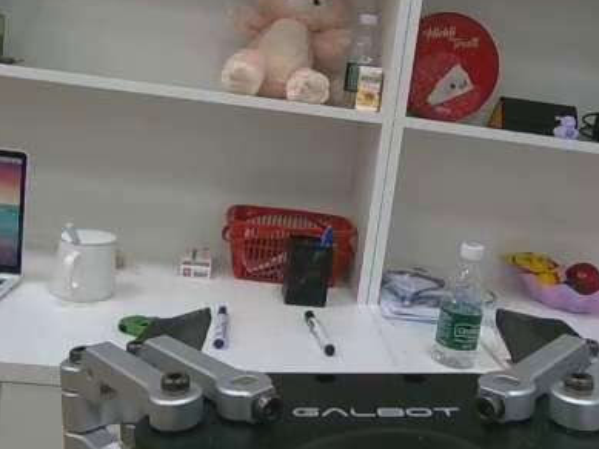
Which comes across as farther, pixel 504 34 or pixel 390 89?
pixel 504 34

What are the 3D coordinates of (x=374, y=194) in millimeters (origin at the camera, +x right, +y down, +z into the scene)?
(135, -54, 1072)

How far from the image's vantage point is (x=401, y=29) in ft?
3.327

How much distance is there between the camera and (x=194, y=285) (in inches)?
43.36

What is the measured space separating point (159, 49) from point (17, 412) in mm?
755

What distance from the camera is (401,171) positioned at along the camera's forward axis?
4.307ft

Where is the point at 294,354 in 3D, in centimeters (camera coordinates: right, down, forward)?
(-0.6, 18.2, 86.4)

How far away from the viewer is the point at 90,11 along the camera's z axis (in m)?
1.205

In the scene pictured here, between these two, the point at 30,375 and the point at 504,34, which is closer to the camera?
the point at 30,375

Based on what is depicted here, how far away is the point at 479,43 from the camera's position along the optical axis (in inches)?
46.67

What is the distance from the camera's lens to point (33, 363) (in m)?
0.747

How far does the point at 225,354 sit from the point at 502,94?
0.847 meters

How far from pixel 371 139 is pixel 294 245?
10.21 inches

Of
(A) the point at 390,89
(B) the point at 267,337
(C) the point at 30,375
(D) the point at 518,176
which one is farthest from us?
(D) the point at 518,176

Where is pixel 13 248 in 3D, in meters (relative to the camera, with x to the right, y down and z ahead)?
(-0.460, 0.037, 0.991)

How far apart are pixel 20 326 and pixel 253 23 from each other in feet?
2.157

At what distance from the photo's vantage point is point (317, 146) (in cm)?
129.0

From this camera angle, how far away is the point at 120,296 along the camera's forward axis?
1.005 metres

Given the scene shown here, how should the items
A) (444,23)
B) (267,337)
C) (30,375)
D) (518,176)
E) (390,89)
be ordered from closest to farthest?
(30,375) → (267,337) → (390,89) → (444,23) → (518,176)

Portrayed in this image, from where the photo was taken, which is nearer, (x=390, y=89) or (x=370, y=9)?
(x=390, y=89)

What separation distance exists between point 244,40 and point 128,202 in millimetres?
419

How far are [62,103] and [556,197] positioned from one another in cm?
109.1

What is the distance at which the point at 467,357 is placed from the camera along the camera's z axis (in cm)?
88.9
